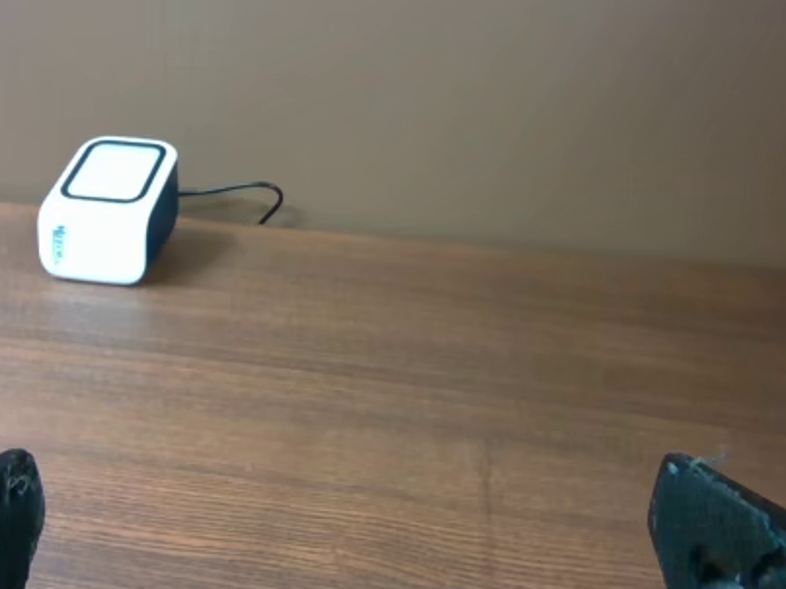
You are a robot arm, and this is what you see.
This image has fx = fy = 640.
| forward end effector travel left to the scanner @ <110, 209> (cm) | 39 |
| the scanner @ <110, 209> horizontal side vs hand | left |
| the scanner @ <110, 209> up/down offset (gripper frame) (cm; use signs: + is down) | 11 |
